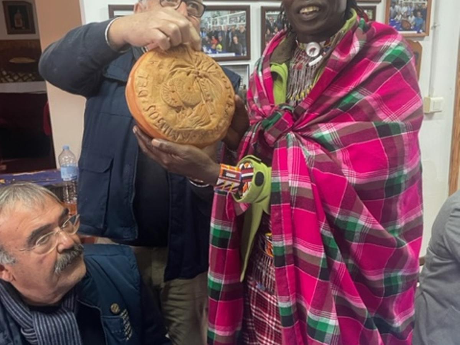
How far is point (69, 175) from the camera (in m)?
2.04
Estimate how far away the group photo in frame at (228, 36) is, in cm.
171.4
